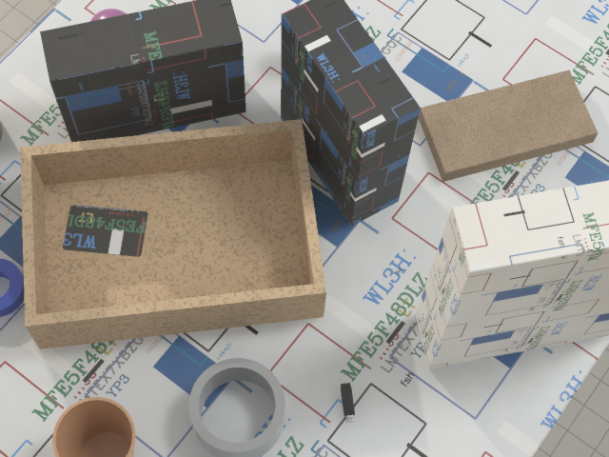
> Judging by depth only, is the card located at (105, 230) nearer to the viewer than the box located at (346, 107)? (yes/no)
No.
> Pixel (383, 38) — depth, in inches? Tell me briefly.
Around 52.7 in.
> Tell me the distance from the camera to pixel (224, 68). Measure in inches. Tell me briefly.
47.0 in or so.
> Q: distance between the card located at (105, 230) and the box located at (346, 107), in inches? Tell me briefly.
Approximately 13.0 in.
> How far back from the lens is pixel (139, 29), in inches? Tell me briefly.
Approximately 45.7 in.
